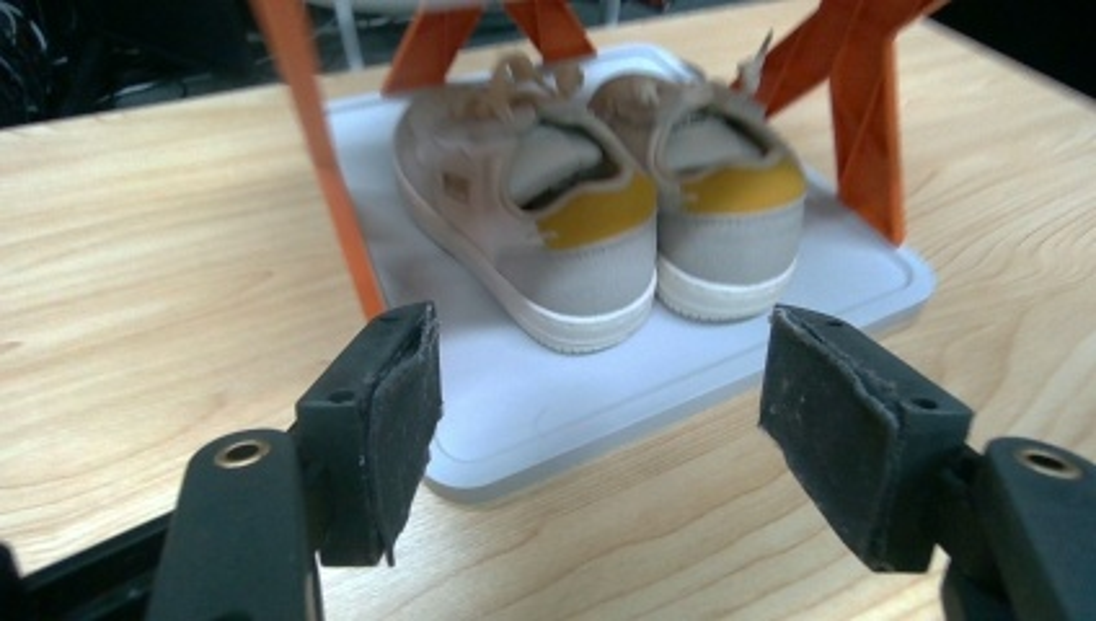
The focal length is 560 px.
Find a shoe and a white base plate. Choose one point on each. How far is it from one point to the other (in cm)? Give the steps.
Shoe: at (526, 187), depth: about 20.3 cm
White base plate: at (546, 407), depth: about 20.9 cm
Offset in the image plane: about 8.1 cm
Depth offset = 20.9 - 20.3 = 0.6 cm
Straight-line distance = sqrt(offset in the image plane^2 + depth offset^2) = sqrt(8.1^2 + 0.6^2) = 8.1 cm
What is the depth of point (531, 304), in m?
0.213
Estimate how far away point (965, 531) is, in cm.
6.5
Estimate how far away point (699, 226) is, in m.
0.201
